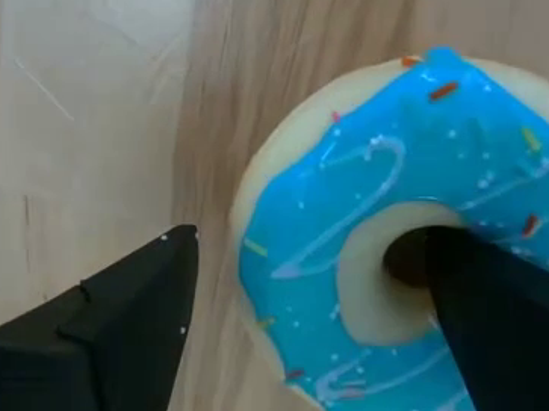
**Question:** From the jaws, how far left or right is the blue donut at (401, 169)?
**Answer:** right by 12 mm

